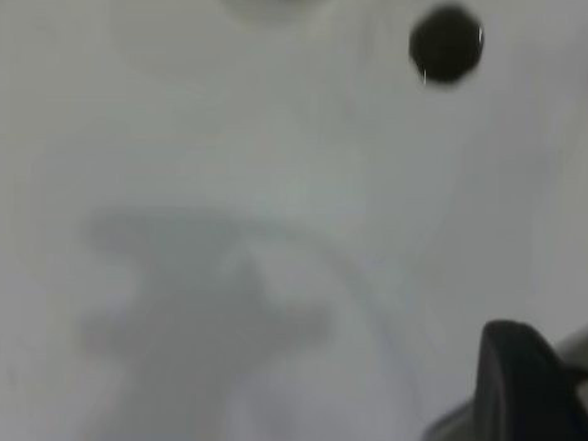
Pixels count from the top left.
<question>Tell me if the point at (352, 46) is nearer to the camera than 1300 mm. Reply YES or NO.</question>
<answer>YES</answer>
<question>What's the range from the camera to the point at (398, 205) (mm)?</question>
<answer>548</answer>
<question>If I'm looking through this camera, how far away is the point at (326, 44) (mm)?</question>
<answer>544</answer>
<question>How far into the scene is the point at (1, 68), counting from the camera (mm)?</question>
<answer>525</answer>
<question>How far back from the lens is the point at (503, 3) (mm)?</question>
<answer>555</answer>
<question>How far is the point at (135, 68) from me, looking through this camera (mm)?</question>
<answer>533</answer>
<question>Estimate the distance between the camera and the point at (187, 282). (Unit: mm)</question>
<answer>535</answer>
